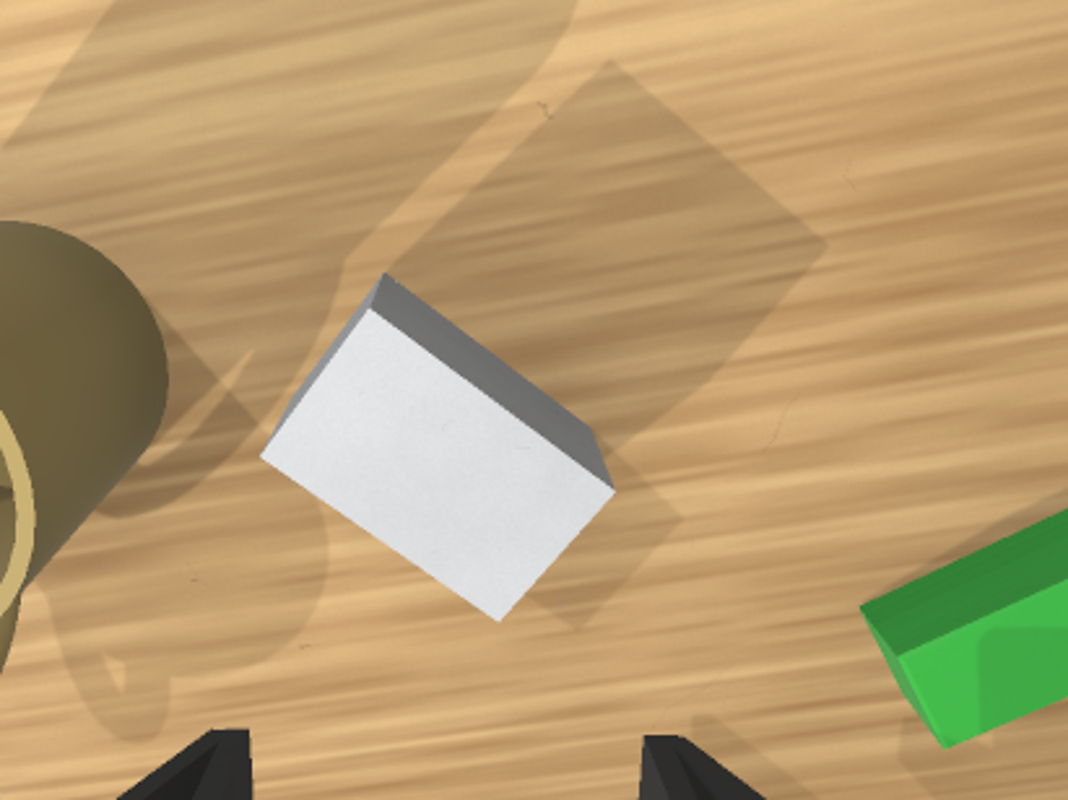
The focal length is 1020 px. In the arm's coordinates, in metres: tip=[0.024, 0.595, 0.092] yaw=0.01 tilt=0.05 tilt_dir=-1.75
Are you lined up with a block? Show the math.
Block: at (440, 450)
Where the gripper would land: (452, 438)
Error right in the image ≈ -0.003 m
Error up in the image ≈ -0.002 m
Image right, in the arm's axes = (cos(yaw), sin(yaw)) = (cos(0.01), sin(0.01)) = (1.000, 0.010)
Image up, in the arm's axes = (-sin(yaw), cos(yaw)) = (-0.010, 1.000)
Move = error right × image right + error up × image up = -0.003 × (1.000, 0.010) + (-0.002) × (-0.010, 1.000) = (-0.003, -0.002) m
Goal = tip + move = (0.024, 0.595) + (-0.003, -0.002) = (0.021, 0.593) m
Length of the move = √((-0.003)² + (-0.002)²) = 0.004 m
Lined up (within 0.02 m)? 0.004 < 0.02, so yes
